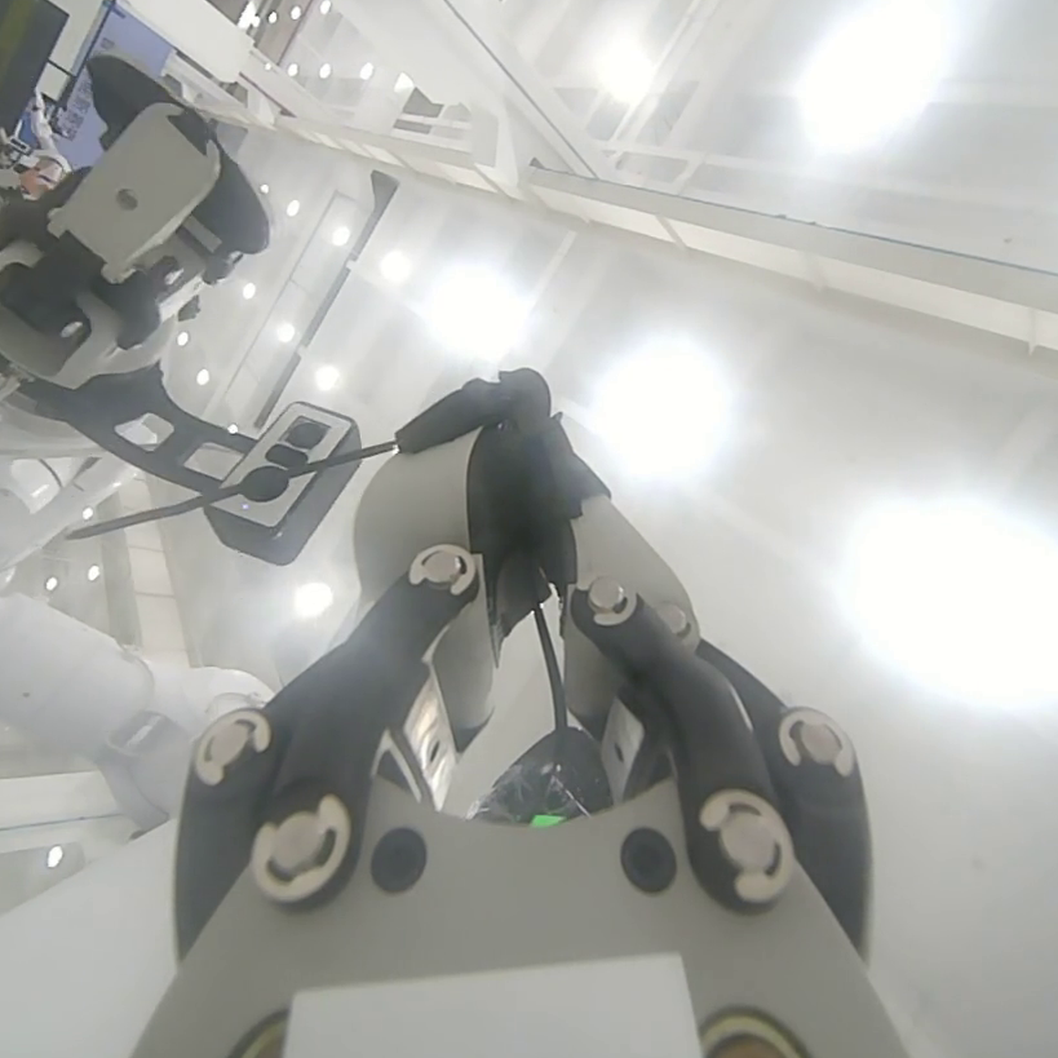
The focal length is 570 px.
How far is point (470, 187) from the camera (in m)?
6.51
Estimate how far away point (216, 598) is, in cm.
608.3
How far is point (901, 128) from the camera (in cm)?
449.2
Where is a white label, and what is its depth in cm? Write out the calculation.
Position in the image: (594, 1048)
Endpoints: (286, 1045), (699, 1045)
Apparent size = 699 - 286 = 413 px
Real size ≈ 3.4 cm
Depth = focal length × real size / apparent size = 570 × 3.4 / 413 = 4.7 cm
